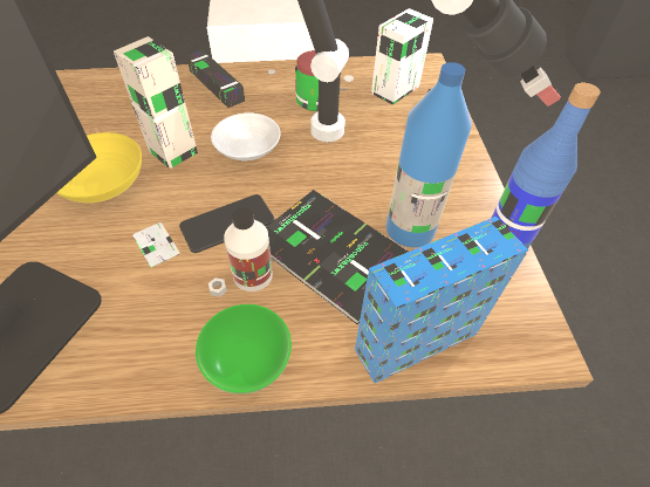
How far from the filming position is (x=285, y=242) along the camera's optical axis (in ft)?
2.596

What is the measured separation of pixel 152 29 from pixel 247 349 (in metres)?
2.471

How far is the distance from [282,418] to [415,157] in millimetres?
896

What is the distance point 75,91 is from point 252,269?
72.3cm

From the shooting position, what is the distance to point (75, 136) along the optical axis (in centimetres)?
66.0

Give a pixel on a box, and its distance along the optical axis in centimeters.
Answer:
[433,296], 51.3 centimeters

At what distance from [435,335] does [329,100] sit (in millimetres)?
515

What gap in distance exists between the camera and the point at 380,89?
1.059 metres

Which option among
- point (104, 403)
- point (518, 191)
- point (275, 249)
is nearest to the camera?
point (104, 403)

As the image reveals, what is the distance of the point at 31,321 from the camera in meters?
0.688

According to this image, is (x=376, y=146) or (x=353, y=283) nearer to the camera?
(x=353, y=283)

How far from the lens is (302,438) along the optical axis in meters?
1.243

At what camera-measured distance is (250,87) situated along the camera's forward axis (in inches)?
43.06

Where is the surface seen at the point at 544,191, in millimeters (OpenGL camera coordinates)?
(311, 74, -672)

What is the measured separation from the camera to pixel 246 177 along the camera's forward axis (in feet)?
2.973

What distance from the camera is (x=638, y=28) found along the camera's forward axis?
214.5 cm

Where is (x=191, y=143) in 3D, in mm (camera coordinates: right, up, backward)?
(-267, 200, -919)

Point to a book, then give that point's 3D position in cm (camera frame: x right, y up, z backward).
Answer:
(329, 251), at (0.8, -1.3, -78.3)

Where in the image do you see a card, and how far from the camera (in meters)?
[156, 245], 0.796 meters

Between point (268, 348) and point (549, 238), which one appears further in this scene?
point (549, 238)

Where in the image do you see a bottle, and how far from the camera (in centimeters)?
(429,159), 65.4 centimeters
